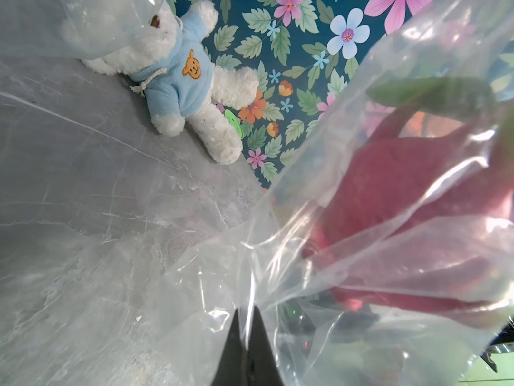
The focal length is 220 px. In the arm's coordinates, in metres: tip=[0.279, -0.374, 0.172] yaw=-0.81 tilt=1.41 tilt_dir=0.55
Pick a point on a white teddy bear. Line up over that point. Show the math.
White teddy bear: at (179, 77)
Spot straight below the gripper: (77, 371)
Gap right in the image ≈ -0.069 m, after correcting for the viewing angle (in raw pixels, the point is right of the landing spot)
Gap up in the image ≈ 0.313 m
Image right, in the arm's axes = (cos(yaw), sin(yaw)) = (cos(-0.81), sin(-0.81)) = (0.689, -0.724)
Image up, in the arm's axes = (-sin(yaw), cos(yaw)) = (0.724, 0.689)
Move = gap right * image right + gap up * image up = -0.069 * (0.689, -0.724) + 0.313 * (0.724, 0.689) = (0.179, 0.266) m
Goal = tip + move = (0.279, -0.374) + (0.179, 0.266) = (0.458, -0.108) m
Distance to move = sqrt(0.179^2 + 0.266^2) = 0.321 m
Already lined up (within 0.02 m)? 0.321 >= 0.02, so no
